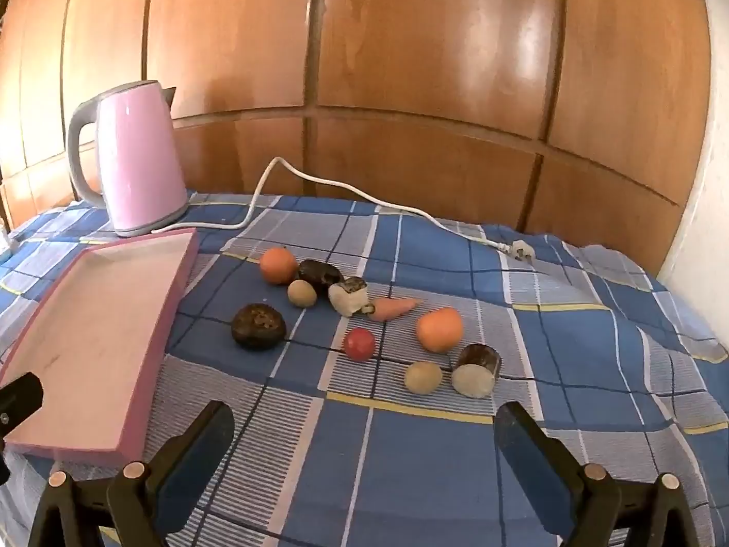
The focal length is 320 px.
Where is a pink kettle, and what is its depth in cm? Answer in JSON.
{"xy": [139, 171], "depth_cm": 35.3}
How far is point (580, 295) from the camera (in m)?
0.31
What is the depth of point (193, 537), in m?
0.12
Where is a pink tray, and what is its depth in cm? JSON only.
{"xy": [93, 340], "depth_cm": 22.4}
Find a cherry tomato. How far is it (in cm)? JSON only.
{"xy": [360, 343], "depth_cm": 24.5}
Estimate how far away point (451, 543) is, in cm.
14.0
